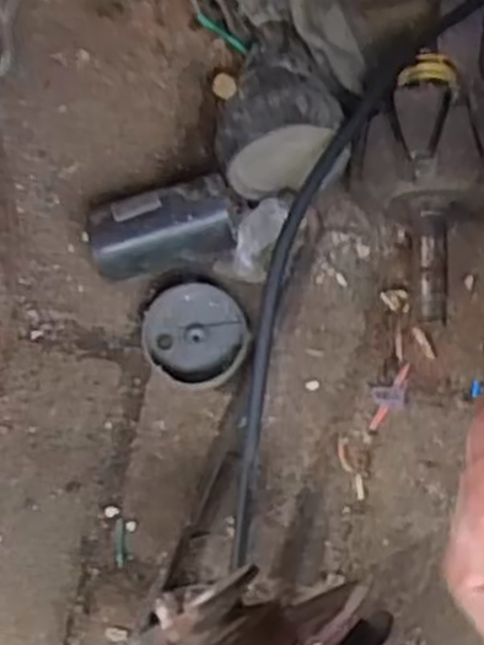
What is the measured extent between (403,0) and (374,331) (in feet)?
0.65

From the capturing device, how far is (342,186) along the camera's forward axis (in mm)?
495

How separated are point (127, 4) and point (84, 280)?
0.16 m

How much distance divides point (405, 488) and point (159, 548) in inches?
5.15

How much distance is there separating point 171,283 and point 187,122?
0.09m

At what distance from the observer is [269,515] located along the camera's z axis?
47.9cm

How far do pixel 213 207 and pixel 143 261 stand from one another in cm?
4.6

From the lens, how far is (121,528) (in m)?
0.48

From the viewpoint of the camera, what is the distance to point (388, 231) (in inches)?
19.68

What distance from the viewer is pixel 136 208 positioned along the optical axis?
1.527ft

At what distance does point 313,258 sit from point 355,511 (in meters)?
0.14

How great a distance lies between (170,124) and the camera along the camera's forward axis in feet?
1.70

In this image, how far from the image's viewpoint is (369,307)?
49.5 centimetres

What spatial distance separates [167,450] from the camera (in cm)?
48.4

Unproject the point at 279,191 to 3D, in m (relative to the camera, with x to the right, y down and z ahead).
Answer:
(0.021, -0.072, 0.493)

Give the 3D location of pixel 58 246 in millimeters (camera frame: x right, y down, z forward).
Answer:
(-101, -42, 504)

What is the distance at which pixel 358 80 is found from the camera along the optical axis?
1.587 feet

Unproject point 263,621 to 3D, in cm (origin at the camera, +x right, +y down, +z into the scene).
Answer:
(0.9, 11.6, 36.4)
